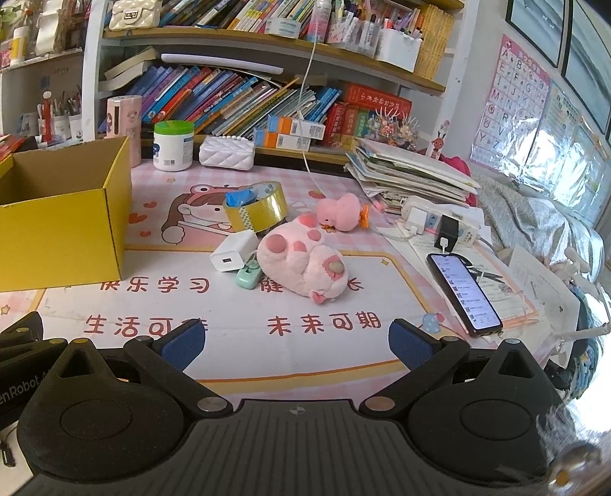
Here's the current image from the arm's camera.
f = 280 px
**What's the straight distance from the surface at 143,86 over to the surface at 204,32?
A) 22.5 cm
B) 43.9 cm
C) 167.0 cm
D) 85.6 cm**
A)

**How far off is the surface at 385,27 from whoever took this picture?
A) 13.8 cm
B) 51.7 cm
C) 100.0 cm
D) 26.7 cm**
B)

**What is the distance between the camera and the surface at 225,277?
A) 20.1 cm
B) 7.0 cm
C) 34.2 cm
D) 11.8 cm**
C)

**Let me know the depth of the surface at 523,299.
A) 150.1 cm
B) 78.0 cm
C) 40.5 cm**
C)

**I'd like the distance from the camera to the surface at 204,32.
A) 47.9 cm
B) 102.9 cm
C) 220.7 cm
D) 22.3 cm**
A)

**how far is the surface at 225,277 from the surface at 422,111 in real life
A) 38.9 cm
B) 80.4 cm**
B)

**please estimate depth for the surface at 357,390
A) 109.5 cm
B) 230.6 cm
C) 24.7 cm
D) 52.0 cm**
C)

